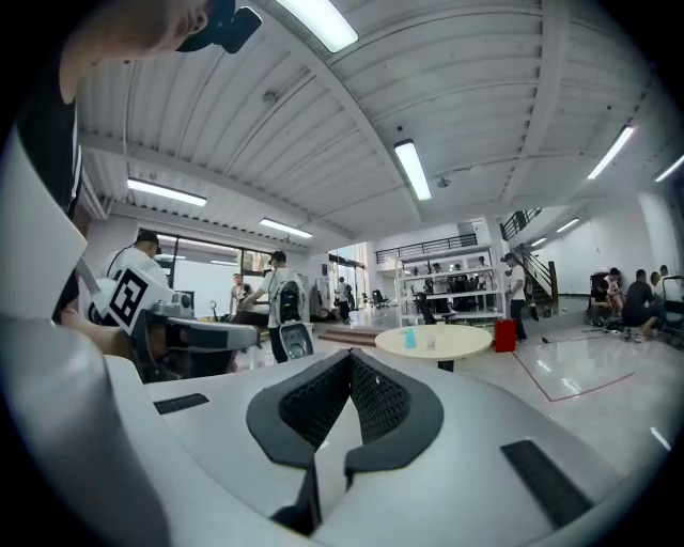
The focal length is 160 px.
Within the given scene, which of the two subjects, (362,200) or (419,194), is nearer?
(419,194)

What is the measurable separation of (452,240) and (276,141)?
28.576ft

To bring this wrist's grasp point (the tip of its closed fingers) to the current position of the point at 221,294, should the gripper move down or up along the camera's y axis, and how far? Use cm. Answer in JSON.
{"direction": "down", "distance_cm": 50.5}

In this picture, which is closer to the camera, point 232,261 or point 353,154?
point 353,154

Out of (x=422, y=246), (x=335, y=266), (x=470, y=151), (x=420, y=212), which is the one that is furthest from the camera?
(x=422, y=246)

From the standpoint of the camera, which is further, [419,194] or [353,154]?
[419,194]

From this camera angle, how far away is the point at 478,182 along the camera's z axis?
7.052 feet

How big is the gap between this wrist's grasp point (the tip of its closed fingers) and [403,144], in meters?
1.815

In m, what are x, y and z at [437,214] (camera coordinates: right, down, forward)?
(2.052, -1.365, 3.349)

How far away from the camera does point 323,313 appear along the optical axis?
18.206ft

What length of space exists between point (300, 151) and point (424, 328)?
2.524 meters

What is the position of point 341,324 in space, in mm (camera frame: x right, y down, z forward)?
(-241, 1647, 5042)

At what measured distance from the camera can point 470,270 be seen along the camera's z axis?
8.367 feet

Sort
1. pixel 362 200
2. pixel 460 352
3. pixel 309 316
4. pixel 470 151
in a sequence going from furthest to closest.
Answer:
pixel 309 316 → pixel 362 200 → pixel 470 151 → pixel 460 352

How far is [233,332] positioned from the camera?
0.146 m

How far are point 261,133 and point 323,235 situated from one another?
336.3 centimetres

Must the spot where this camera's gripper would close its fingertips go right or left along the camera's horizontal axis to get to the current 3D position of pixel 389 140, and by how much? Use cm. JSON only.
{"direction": "right", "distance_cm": 48.8}

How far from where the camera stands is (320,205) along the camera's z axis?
2976 millimetres

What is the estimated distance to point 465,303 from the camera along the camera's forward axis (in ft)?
10.360

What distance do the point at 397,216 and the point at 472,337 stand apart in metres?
3.104

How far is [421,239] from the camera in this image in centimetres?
808.4

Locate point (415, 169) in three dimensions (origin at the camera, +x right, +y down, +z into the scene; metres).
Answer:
(0.765, -1.201, 1.604)

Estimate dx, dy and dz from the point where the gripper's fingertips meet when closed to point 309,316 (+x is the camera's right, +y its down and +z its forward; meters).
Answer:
(-1.270, 1.362, 4.929)

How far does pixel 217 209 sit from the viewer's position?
8.508 feet

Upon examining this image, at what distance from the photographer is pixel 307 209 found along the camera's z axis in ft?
10.107

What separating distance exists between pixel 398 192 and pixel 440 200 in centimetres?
100.7

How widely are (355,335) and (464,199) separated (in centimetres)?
401.5
